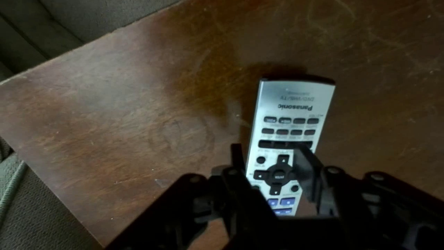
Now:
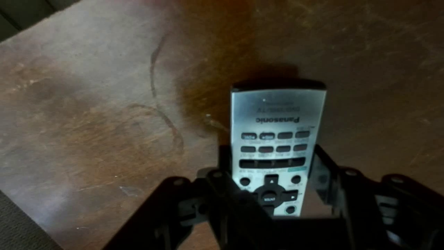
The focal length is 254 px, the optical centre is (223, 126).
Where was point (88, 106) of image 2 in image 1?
[136, 107]
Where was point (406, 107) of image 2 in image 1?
[396, 109]
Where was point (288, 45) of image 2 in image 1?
[307, 58]
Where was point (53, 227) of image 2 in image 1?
[89, 218]
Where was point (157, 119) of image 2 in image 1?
[194, 119]
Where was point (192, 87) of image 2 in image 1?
[226, 92]
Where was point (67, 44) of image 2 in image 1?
[125, 54]
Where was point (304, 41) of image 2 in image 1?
[320, 55]
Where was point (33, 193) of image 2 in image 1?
[75, 186]
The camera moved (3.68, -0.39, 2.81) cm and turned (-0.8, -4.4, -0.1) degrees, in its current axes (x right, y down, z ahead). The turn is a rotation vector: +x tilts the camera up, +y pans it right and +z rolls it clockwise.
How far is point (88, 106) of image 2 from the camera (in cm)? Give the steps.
Match in image 1: (136, 107)
Lens distortion: small
Without the rotation = (136, 107) rotated by (0.8, 4.4, 0.1) degrees = (157, 104)
Disparity in x = 157 − 88 = 69 px
Pixels from centre = 157 − 223 = -66 px
Depth = (focal length × move right − pixels from centre × move ahead) / disparity = (254 × 3.68 − (-66) × 2.81) / 69 = (934.72 − (-185.46)) / 69 = 1120.18 / 69 = 16.2 cm
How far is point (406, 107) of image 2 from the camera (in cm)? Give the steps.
Match in image 1: (396, 109)
Lens distortion: small
Without the rotation = (396, 109) rotated by (0.8, 4.4, 0.1) degrees = (426, 105)
Disparity in x = 426 − 406 = 20 px
Pixels from centre = 426 − 223 = 203 px
Depth = (focal length × move right − pixels from centre × move ahead) / disparity = (254 × 3.68 − 203 × 2.81) / 20 = (934.72 − 570.43) / 20 = 364.29 / 20 = 18.2 cm
